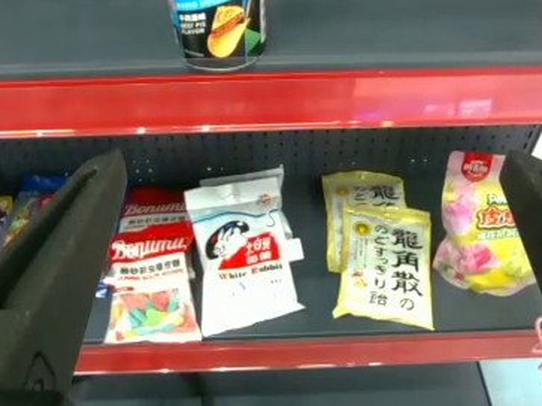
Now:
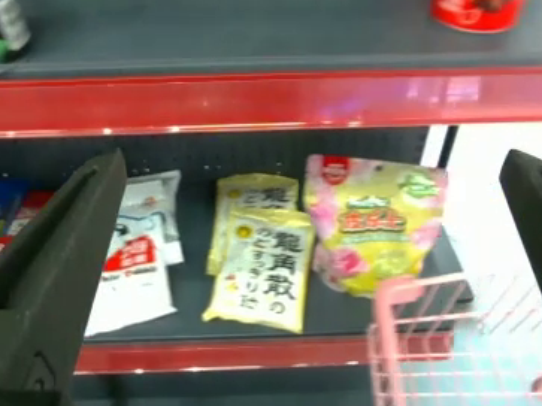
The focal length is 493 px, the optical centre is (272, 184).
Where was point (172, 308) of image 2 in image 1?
[299, 305]
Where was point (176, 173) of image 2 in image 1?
[281, 171]
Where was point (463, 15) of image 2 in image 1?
out of view
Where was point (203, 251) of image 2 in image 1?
[321, 248]
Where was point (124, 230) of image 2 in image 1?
[245, 227]
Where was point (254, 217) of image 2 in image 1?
[368, 214]
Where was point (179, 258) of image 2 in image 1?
[300, 255]
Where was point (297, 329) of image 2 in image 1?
[429, 325]
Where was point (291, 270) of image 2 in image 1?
[416, 267]
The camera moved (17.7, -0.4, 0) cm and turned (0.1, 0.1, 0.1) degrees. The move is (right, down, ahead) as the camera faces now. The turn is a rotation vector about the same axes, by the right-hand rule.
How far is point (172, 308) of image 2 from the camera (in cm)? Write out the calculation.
Same point in image 1: (299, 305)
Lens distortion: small
Without the rotation = (299, 305) rotated by (-0.1, -0.1, -0.1) degrees = (298, 306)
Disparity in x = 298 − 172 = 126 px
Pixels from centre = 298 − 272 = 26 px
Depth = (focal length × move right − pixels from centre × move ahead) ÷ disparity = (493 × 17.7 − 26 × 0) ÷ 126 = (8726.1 − 0) ÷ 126 = 8726.1 ÷ 126 = 69.3 cm
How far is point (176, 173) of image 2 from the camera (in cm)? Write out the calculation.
Same point in image 1: (281, 171)
Lens distortion: small
Without the rotation = (281, 171) rotated by (-0.1, -0.1, -0.1) degrees = (280, 172)
Disparity in x = 280 − 176 = 104 px
Pixels from centre = 280 − 272 = 8 px
Depth = (focal length × move right − pixels from centre × move ahead) ÷ disparity = (493 × 17.7 − 8 × 0) ÷ 104 = (8726.1 − 0) ÷ 104 = 8726.1 ÷ 104 = 83.9 cm
